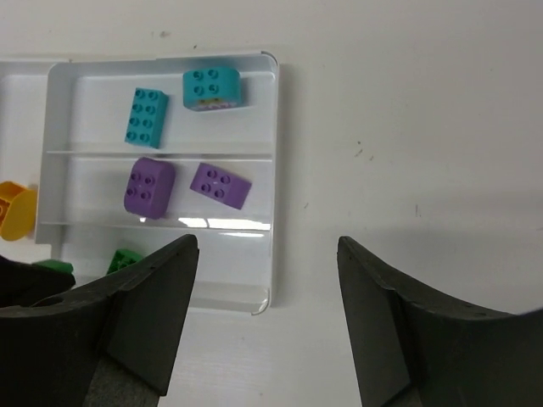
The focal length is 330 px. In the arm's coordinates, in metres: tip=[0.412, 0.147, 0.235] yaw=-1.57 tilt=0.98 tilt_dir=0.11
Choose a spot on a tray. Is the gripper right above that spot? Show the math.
Tray: at (273, 170)
Going straight down, the gripper lands at: (305, 239)
Error right in the picture ≈ -0.032 m
Error up in the picture ≈ 0.073 m
Picture right, in the arm's axes = (cos(yaw), sin(yaw)) = (cos(-1.57), sin(-1.57)) = (0.001, -1.000)
Picture up, in the arm's axes = (-sin(yaw), cos(yaw)) = (1.000, 0.001)
Move = error right × picture right + error up × picture up = -0.032 × (0.001, -1.000) + 0.073 × (1.000, 0.001) = (0.073, 0.032) m
Target = tip + move = (0.412, 0.147) + (0.073, 0.032) = (0.485, 0.179) m
Distance to move = √(0.073² + 0.032²) = 0.080 m
Lined up (within 0.02 m)? 0.080 ≥ 0.02, so no
